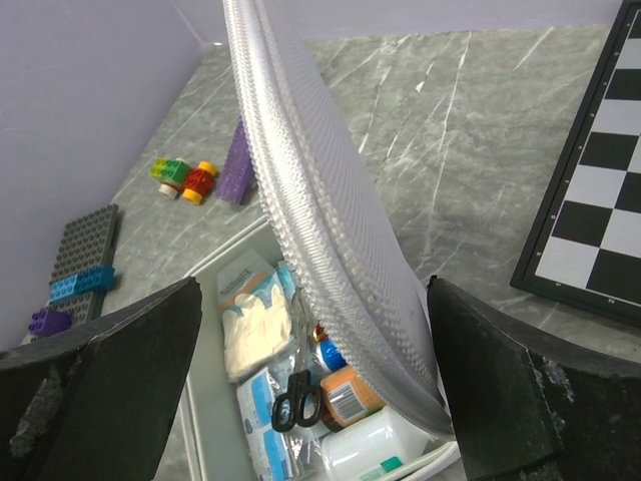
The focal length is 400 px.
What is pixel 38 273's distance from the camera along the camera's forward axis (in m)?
0.699

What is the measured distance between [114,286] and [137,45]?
0.455 metres

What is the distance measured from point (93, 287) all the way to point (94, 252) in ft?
0.250

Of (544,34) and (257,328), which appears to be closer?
(257,328)

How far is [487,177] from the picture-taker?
0.396 m

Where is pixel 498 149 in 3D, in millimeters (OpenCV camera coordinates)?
(175, -91, 403)

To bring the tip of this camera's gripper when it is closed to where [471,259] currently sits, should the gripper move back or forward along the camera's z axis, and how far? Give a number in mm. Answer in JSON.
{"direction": "forward", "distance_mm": 219}

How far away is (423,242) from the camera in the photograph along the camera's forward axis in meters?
0.398

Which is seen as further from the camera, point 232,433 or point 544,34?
point 544,34

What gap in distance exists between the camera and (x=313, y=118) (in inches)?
4.27

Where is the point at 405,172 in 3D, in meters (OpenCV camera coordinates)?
(0.087, -0.074, 0.445)

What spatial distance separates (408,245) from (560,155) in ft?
0.545

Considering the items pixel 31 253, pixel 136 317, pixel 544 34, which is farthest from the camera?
pixel 31 253

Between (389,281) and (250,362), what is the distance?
312 millimetres

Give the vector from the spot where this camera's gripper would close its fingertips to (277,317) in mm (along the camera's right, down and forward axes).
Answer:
(-45, 61, 250)

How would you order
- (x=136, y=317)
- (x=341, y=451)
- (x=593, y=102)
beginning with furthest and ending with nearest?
(x=593, y=102)
(x=341, y=451)
(x=136, y=317)

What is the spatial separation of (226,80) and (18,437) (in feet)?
2.410

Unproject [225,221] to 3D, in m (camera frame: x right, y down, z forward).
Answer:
(-0.142, -0.023, 0.549)

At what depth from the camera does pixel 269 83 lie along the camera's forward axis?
3.79 inches

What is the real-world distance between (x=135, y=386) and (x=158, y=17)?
0.846 meters

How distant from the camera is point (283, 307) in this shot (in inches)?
15.85

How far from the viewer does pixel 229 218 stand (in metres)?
0.548

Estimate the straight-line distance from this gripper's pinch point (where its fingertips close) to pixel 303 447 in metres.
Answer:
0.239

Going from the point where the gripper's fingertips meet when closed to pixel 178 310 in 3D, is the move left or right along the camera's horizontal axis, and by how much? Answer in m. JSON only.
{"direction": "left", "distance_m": 0.043}

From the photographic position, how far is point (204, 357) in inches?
15.29

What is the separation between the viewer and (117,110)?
2.410ft

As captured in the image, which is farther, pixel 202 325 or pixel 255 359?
pixel 202 325
